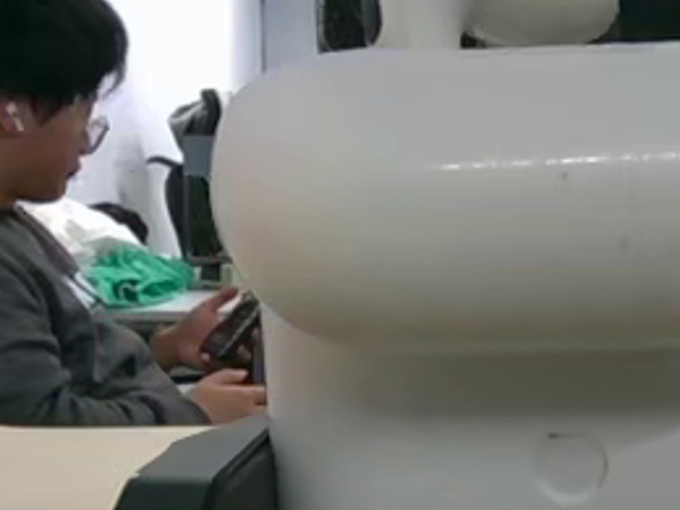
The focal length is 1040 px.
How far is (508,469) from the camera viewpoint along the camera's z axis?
8.2cm

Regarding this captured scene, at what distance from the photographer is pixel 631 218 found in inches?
2.76

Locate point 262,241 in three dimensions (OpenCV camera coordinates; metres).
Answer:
(-0.005, -0.001, 0.077)

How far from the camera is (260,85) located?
8.1cm

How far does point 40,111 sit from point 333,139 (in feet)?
3.16

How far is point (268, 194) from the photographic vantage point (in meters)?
0.08

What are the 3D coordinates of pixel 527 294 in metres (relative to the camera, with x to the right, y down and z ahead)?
(0.013, 0.003, 0.073)

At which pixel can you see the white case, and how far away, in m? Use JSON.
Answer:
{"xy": [576, 330], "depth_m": 0.075}

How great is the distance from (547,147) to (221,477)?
0.117 ft

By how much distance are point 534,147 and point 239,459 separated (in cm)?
3.6

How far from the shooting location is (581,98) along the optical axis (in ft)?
0.24

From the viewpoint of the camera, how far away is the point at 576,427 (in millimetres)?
81

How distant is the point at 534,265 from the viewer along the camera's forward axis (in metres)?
0.07

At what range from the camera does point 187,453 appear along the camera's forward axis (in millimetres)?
88
